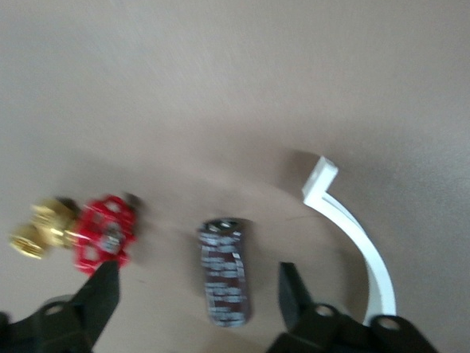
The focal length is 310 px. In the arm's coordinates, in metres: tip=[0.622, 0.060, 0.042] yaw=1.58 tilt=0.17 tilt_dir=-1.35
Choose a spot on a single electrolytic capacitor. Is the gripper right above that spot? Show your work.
Single electrolytic capacitor: at (224, 271)
Going straight down, the gripper lands at: (205, 266)
Gap right in the picture: about 0.011 m
Gap up in the picture: about -0.001 m
Picture right, in the arm's axes = (cos(yaw), sin(yaw)) = (cos(1.58), sin(1.58)) = (-0.009, 1.000)
Picture up, in the arm's axes = (-sin(yaw), cos(yaw)) = (-1.000, -0.009)
Move = gap right * picture right + gap up * picture up = 0.011 * (-0.009, 1.000) + (-0.001) * (-1.000, -0.009) = (0.001, 0.011) m
Goal = tip + move = (0.622, 0.060) + (0.001, 0.011) = (0.623, 0.071) m
Length of the move = sqrt(0.001^2 + 0.011^2) = 0.011 m
Lined up (within 0.02 m)? 0.011 < 0.02, so yes
